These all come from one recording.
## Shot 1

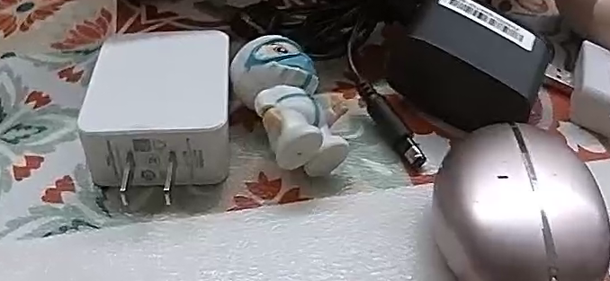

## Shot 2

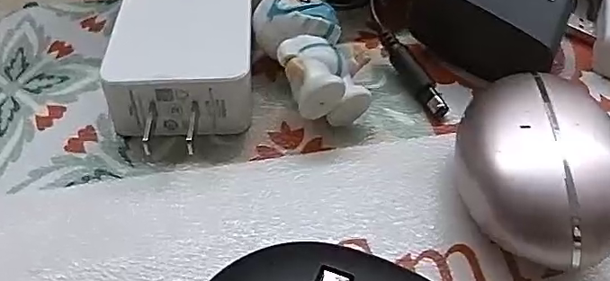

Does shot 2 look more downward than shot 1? Yes
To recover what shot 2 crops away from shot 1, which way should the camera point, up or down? Up
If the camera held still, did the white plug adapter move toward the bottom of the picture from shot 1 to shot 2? No
